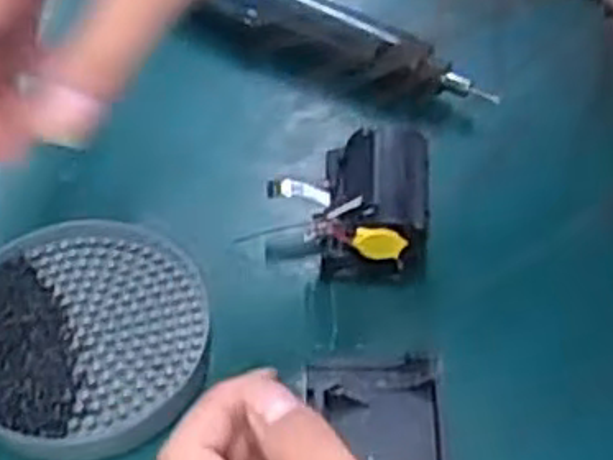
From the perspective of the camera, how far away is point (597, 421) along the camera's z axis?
1.610 ft

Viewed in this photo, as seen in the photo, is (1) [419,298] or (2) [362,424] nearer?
(2) [362,424]

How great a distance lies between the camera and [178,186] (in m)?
0.524

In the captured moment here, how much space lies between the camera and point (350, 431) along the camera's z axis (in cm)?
44.6

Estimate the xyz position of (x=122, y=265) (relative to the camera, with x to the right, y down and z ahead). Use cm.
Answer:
(-8.8, 1.7, 49.1)

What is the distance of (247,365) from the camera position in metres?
0.470

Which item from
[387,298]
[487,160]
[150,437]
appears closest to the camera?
[150,437]

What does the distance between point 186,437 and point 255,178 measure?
0.228 m

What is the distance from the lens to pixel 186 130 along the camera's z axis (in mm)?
552

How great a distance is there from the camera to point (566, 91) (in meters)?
0.586

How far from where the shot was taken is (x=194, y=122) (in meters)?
0.558

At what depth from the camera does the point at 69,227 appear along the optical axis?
0.495 metres

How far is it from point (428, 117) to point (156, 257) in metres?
0.175

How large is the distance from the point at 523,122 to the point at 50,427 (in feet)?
0.992

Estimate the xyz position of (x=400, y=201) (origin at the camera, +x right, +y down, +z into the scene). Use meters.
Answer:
(0.044, -0.013, 0.475)

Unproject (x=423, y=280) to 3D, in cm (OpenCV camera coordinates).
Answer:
(5.8, 2.5, 50.1)

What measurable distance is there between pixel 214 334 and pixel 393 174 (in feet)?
0.369

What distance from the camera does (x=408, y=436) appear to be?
1.456 ft

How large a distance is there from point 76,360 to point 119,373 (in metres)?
0.020

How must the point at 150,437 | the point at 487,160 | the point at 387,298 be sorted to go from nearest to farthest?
the point at 150,437 → the point at 387,298 → the point at 487,160

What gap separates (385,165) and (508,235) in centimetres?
8.5

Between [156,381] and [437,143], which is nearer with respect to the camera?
[156,381]

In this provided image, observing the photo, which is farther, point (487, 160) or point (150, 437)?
point (487, 160)
